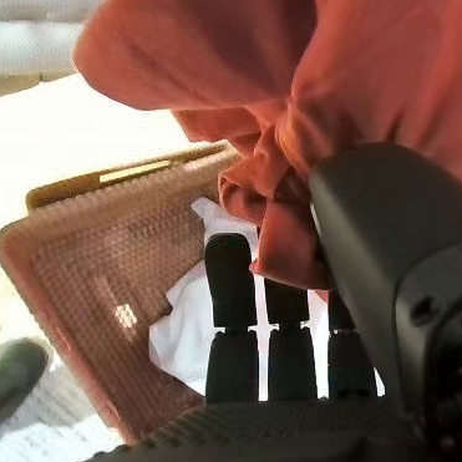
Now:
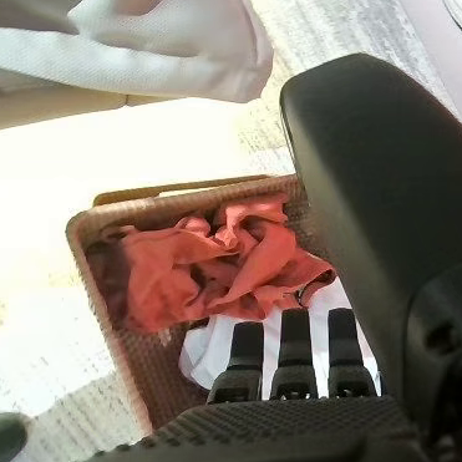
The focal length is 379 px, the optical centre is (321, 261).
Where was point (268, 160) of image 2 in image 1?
hidden
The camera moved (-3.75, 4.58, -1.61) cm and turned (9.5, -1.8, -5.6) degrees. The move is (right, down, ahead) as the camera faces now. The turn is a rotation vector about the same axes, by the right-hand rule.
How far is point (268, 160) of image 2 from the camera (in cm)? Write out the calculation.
Same point in image 1: hidden, so can't triangulate
Estimated depth ≈ 90.8 cm
